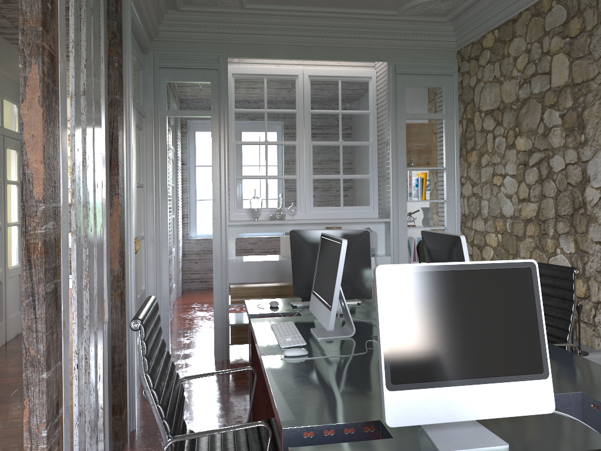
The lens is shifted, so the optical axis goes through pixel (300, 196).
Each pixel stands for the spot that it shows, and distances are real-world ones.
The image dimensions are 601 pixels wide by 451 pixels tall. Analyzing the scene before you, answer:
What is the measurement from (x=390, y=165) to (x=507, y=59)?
134cm

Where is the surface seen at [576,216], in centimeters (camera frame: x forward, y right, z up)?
(333, 177, -13)

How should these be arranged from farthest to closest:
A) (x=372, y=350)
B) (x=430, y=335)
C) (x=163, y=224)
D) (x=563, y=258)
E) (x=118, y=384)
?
(x=163, y=224) > (x=563, y=258) > (x=118, y=384) > (x=372, y=350) > (x=430, y=335)

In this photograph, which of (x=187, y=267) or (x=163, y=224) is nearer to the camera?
(x=163, y=224)

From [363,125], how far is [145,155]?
2.12 m

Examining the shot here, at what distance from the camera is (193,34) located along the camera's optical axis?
4.46 metres

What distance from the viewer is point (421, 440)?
1.42 m

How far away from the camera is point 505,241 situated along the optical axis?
164 inches

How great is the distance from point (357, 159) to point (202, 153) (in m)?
3.91

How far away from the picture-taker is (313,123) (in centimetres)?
507

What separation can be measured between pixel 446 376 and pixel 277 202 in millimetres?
3413

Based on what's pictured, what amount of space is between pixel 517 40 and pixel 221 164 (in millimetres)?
2573

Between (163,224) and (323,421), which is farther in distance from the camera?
(163,224)

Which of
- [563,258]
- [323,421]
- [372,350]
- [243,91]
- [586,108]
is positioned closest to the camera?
[323,421]

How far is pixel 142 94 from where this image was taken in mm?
4209

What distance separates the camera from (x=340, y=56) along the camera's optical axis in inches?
187

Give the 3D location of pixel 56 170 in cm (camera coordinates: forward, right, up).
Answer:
(175, -82, 9)

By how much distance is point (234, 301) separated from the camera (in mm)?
4567

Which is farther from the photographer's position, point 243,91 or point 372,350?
point 243,91

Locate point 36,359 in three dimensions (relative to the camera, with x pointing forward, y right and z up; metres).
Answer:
(1.61, -0.82, -0.50)

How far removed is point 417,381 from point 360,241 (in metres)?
1.64

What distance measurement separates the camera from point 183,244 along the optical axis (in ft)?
26.9

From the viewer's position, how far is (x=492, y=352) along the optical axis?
1.42 m
